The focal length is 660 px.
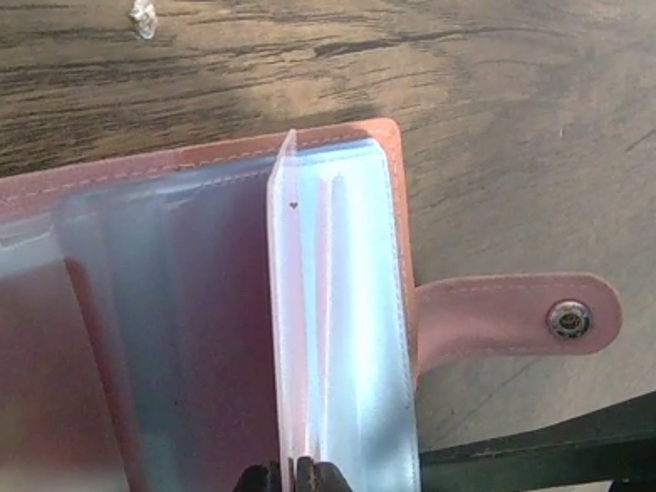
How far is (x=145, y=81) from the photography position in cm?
9.9

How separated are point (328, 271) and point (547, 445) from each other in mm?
66

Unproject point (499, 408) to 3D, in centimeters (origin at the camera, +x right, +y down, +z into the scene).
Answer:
(5.3, 5.0, 20.5)

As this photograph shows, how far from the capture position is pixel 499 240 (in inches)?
7.66

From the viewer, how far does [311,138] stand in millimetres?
129

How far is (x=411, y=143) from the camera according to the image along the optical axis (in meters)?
0.156

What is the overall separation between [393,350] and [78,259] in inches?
2.83

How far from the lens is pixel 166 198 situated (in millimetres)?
98

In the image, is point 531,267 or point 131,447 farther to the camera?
point 531,267

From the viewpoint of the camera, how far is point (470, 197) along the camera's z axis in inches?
7.05

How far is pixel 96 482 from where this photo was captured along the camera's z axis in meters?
0.091

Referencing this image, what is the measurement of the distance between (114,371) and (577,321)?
0.111 m

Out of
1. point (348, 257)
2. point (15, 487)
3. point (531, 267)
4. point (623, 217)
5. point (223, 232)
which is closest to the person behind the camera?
point (15, 487)

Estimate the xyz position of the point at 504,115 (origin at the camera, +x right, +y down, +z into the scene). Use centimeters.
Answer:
(4.9, -3.7, 19.0)

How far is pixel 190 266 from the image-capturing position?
4.00 inches

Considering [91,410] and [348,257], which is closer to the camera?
[91,410]

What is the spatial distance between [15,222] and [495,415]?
0.161m

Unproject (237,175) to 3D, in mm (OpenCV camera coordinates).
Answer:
(-15, -12, 109)

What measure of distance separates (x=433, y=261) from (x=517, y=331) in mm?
26

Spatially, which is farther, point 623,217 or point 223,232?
point 623,217

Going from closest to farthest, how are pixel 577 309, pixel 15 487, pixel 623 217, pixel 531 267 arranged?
1. pixel 15 487
2. pixel 577 309
3. pixel 531 267
4. pixel 623 217

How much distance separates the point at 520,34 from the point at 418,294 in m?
0.087

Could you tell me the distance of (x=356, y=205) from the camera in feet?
0.425
